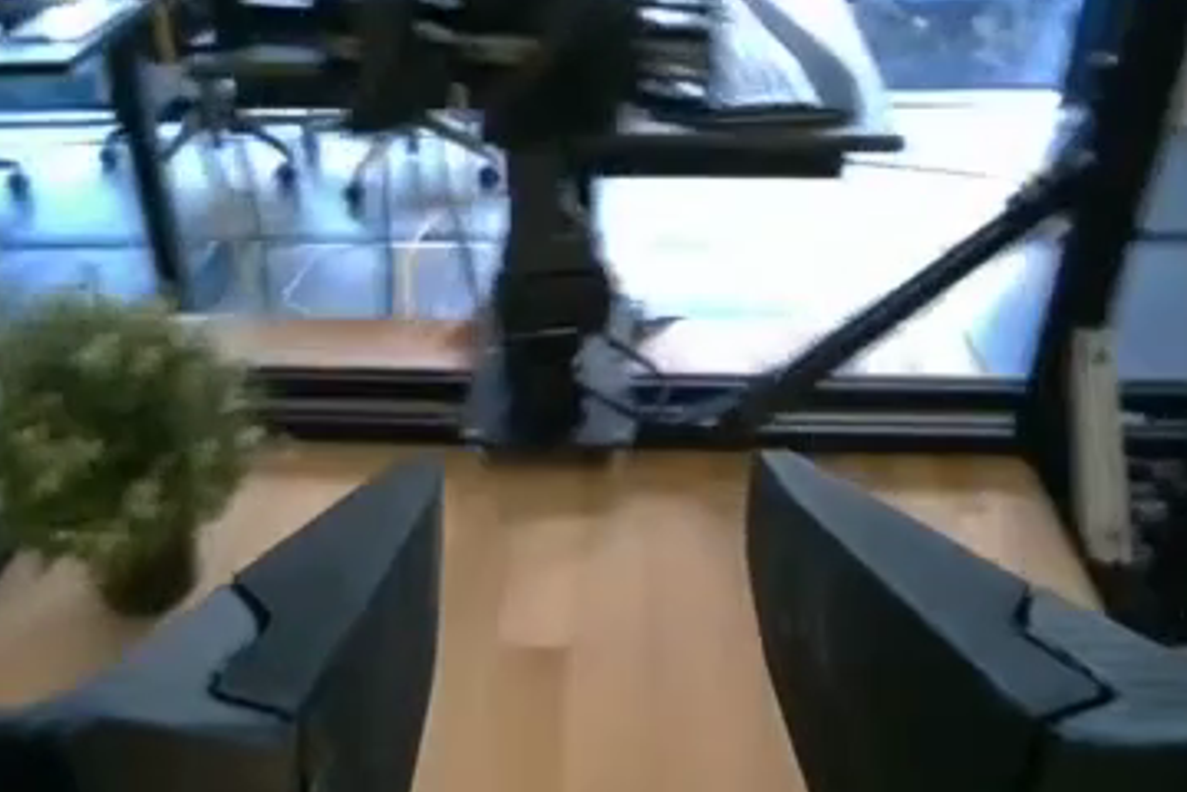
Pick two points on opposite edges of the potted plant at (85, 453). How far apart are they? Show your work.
Physical size ~ 14.9 cm
Endpoints: (34, 549), (163, 308)
Apparent size = sqrt((163 - 34)**2 + (549 - 308)**2) = 273 px
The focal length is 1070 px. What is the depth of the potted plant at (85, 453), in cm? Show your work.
Depth = focal length * physical size / apparent size = 1070 * 14.9 / 273 = 58.4 cm
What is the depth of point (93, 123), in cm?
371.2
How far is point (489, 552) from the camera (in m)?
0.724
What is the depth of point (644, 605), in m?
0.679
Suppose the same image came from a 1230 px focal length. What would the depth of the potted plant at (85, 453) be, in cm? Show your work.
Depth = focal length * physical size / apparent size = 1230 * 14.9 / 273 = 67.1 cm
